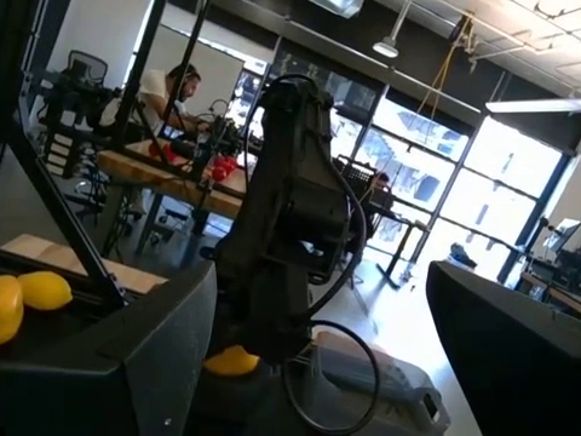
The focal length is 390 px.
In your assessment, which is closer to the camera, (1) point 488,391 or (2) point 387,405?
(1) point 488,391

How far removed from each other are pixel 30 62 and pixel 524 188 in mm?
5442

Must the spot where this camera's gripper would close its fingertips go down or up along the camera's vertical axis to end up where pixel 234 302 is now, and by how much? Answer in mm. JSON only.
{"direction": "down", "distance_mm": 71}

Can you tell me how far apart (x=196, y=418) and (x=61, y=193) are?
35.4 centimetres

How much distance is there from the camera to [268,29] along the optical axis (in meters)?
4.276

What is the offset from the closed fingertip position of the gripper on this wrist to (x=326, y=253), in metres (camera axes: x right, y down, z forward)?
(0.023, 0.017, 0.273)

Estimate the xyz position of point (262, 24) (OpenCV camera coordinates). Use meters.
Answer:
(-0.308, -2.099, 4.245)

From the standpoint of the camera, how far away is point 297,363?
2.128 ft

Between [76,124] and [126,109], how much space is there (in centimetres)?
22.3

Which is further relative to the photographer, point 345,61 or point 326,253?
point 345,61

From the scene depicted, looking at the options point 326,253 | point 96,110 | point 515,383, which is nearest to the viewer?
point 515,383

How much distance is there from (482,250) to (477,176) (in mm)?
954

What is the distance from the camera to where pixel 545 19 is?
135.17 inches

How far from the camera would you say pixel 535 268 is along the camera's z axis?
11.518ft

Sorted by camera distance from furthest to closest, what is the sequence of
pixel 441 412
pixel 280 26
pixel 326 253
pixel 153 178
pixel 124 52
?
pixel 280 26, pixel 124 52, pixel 153 178, pixel 441 412, pixel 326 253

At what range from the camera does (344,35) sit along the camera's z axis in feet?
14.205

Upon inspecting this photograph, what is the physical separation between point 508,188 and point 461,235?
2.687ft

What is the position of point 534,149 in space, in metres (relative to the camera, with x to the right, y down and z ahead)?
(3.001, -0.841, 4.755)

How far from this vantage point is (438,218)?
191.39 inches

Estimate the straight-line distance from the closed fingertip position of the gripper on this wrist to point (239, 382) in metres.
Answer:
0.449

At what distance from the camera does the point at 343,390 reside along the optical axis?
0.652m

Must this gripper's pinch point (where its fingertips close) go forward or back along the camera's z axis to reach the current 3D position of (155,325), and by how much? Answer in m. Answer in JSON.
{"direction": "back", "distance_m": 0.040}

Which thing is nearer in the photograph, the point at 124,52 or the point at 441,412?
the point at 441,412

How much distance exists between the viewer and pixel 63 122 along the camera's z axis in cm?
169.9

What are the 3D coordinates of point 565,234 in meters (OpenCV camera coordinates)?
(2.517, 0.149, 3.530)

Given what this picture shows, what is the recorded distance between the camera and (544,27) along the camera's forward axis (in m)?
3.527

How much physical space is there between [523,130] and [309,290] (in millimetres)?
5300
